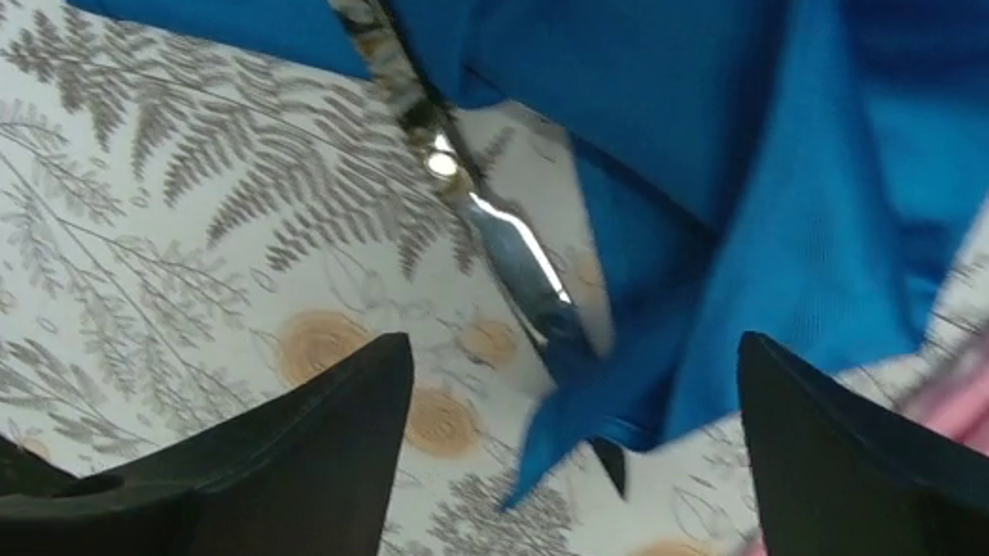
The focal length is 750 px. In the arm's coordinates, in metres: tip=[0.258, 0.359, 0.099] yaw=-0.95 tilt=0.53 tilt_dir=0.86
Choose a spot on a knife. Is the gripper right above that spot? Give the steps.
Knife: pixel (526, 275)
Spot straight below the gripper: (611, 232)
Offset right in the image ≈ -0.026 m
Offset up in the image ≈ -0.016 m
Image right, in the arm's axes = (cos(yaw), sin(yaw)) = (cos(-0.95), sin(-0.95)) = (0.582, -0.813)
Image up, in the arm's axes = (-sin(yaw), cos(yaw)) = (0.813, 0.582)
Move = offset right · image right + offset up · image up = -0.026 · (0.582, -0.813) + (-0.016) · (0.813, 0.582) = (-0.028, 0.012) m
New position = tip + move = (0.258, 0.359) + (-0.028, 0.012) = (0.230, 0.371) m
Distance to move = √((-0.028)² + 0.012²) = 0.030 m
Lined up (within 0.02 m)? 0.030 ≥ 0.02, so no
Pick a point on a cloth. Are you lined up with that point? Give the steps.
Cloth: pixel (774, 2)
Spot straight below the gripper: (611, 232)
Offset right in the image ≈ 0.037 m
Offset up in the image ≈ 0.066 m
Image right, in the arm's axes = (cos(yaw), sin(yaw)) = (cos(-0.95), sin(-0.95)) = (0.582, -0.813)
Image up, in the arm's axes = (-sin(yaw), cos(yaw)) = (0.813, 0.582)
Move = offset right · image right + offset up · image up = 0.037 · (0.582, -0.813) + 0.066 · (0.813, 0.582) = (0.075, 0.008) m
New position = tip + move = (0.258, 0.359) + (0.075, 0.008) = (0.333, 0.367) m
Distance to move = √(0.075² + 0.008²) = 0.075 m
Lined up (within 0.02 m)? 0.075 ≥ 0.02, so no
